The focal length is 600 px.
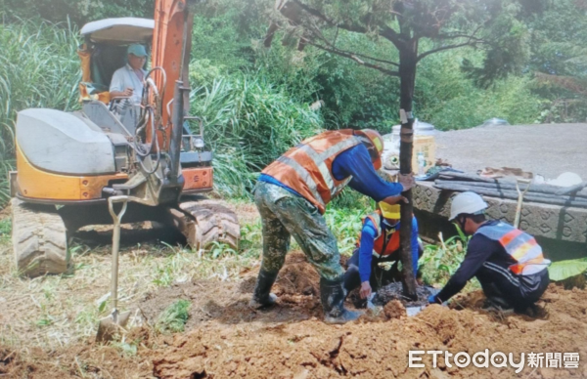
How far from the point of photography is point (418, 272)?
4961 mm

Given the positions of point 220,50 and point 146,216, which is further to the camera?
point 220,50

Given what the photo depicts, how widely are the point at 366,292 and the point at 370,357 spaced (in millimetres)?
1088

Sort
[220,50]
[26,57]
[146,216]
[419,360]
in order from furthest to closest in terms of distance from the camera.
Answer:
[220,50], [26,57], [146,216], [419,360]

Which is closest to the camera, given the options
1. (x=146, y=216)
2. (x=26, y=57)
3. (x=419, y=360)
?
(x=419, y=360)

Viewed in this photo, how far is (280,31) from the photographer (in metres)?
4.53

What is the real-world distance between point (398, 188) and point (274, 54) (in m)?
8.07

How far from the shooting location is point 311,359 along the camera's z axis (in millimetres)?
3254

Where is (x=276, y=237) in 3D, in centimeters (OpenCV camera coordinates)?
(-12, 33, 416)

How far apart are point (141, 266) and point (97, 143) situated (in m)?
1.24

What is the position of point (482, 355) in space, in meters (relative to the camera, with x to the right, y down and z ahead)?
(1.06, 0.93, 3.37)

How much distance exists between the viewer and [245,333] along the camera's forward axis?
12.2ft

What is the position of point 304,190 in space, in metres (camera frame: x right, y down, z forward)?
(0.07, 0.01, 3.87)

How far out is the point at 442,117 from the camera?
44.7 feet

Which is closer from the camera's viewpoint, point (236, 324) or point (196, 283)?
point (236, 324)

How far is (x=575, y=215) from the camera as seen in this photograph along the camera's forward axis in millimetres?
4555

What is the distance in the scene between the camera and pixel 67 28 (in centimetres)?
1250

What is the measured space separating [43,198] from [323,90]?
7.82m

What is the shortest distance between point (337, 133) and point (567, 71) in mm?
15405

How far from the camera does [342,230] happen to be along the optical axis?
653cm

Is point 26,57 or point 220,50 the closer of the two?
point 26,57

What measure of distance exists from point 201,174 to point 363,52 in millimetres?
6979

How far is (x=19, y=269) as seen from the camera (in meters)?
5.14
